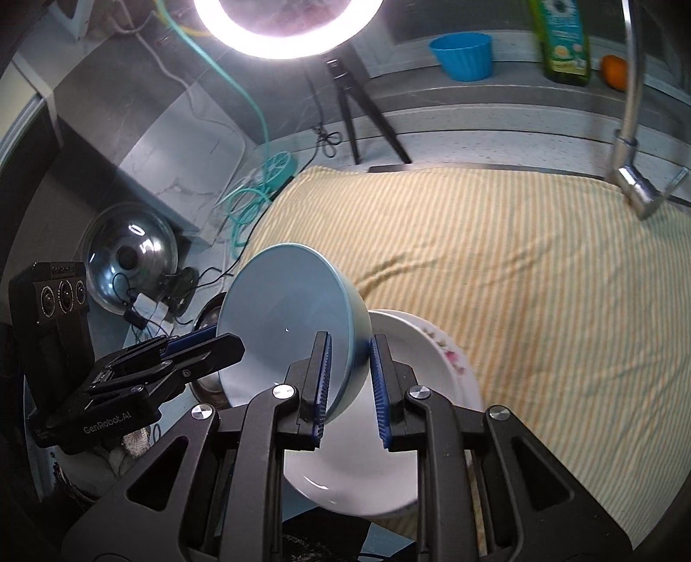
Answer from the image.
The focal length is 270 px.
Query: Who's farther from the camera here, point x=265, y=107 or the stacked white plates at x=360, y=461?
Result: Point x=265, y=107
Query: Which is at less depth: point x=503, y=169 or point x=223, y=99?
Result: Point x=503, y=169
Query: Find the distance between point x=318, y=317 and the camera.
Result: 6 inches
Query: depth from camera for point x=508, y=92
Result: 11 inches
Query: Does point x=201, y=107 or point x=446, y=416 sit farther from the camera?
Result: Point x=201, y=107
